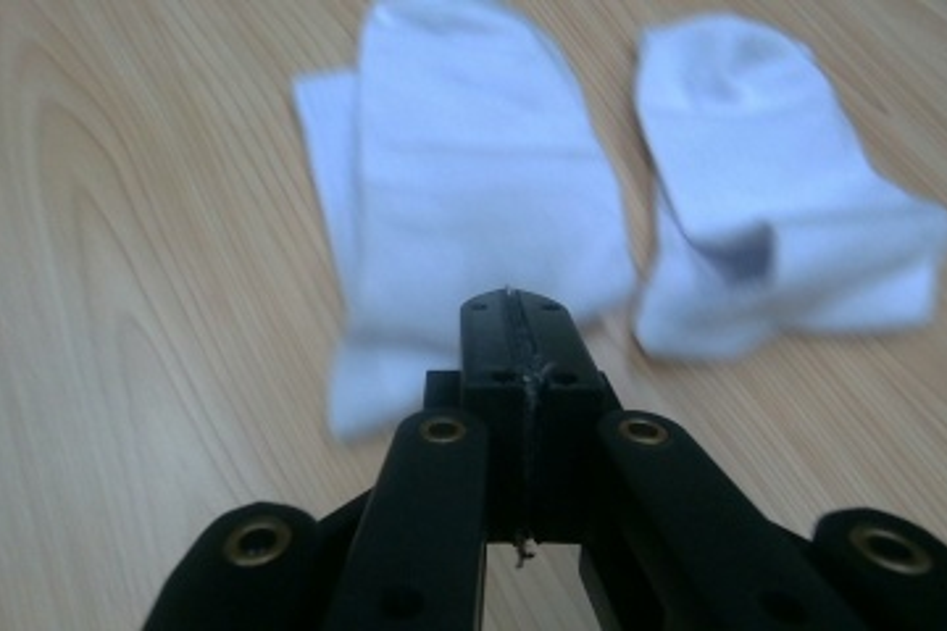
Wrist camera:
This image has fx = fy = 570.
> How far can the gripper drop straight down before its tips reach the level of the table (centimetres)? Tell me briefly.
The drop is 5.6cm.
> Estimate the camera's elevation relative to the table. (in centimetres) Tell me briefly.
It's 16.1cm up.
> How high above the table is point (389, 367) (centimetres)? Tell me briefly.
Its height is 0.0cm.
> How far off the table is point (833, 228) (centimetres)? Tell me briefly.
It's 2.5cm up.
